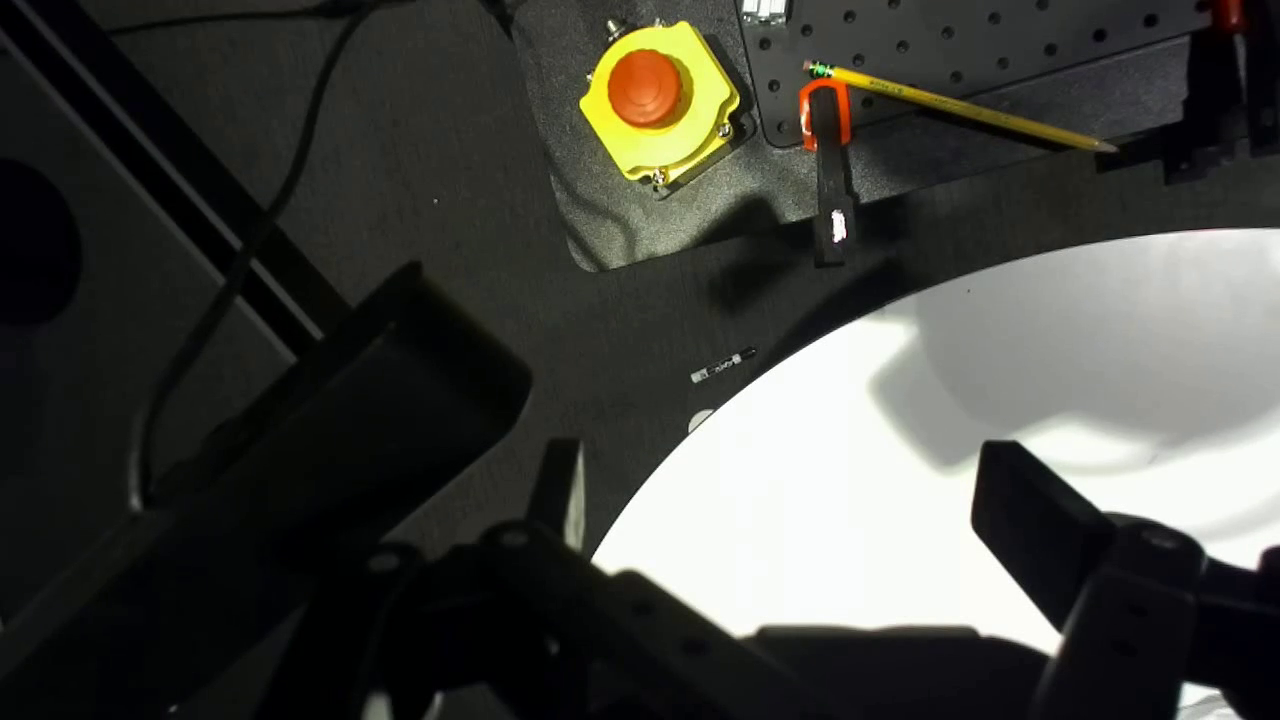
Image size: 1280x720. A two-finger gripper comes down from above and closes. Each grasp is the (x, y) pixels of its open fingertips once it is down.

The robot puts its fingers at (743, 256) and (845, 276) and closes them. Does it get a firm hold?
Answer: No

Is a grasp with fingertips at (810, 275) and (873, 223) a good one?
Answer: Yes

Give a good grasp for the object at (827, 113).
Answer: [[781, 159], [876, 180]]

